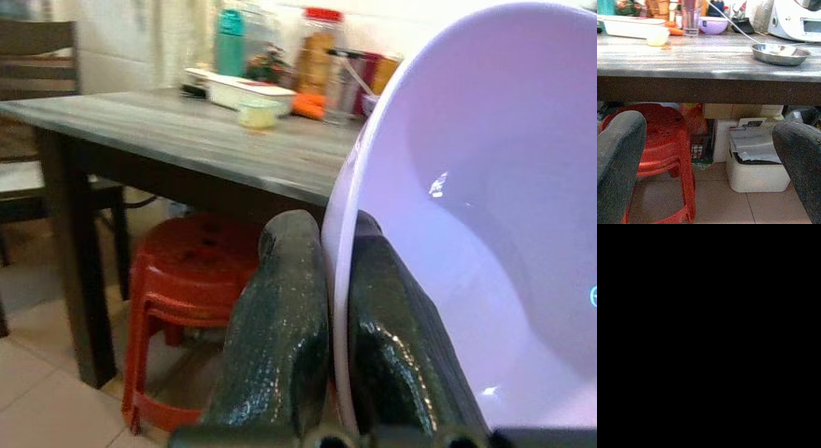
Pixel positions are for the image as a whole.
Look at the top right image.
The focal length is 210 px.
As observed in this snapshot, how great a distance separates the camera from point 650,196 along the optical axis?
3.227 feet

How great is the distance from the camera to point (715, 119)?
3.587 feet

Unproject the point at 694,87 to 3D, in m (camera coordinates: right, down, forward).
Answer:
(-0.034, -0.056, 0.465)

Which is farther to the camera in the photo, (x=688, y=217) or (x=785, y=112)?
(x=785, y=112)

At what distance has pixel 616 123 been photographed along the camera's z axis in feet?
0.269

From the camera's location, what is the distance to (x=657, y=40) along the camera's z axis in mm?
618

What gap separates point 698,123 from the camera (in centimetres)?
111.7

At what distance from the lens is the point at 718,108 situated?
1048mm

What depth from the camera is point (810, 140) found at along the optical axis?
3.17 inches

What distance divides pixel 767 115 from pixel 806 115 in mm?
230

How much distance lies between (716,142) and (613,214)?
1.083m

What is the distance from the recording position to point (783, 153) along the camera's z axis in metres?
0.099

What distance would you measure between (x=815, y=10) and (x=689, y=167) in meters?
0.816

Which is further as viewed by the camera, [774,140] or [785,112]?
[785,112]

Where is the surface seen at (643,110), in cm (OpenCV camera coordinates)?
(-25.3, -0.8, 78.8)

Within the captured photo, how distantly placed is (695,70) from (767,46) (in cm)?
27.9
